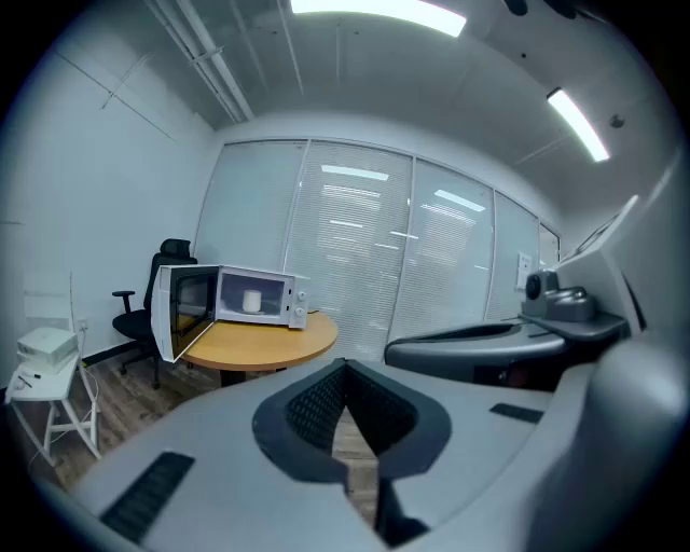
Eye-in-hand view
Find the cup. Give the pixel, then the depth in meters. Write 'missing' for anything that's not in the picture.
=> (251, 302), 0.703 m
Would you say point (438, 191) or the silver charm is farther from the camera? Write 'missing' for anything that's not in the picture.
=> missing
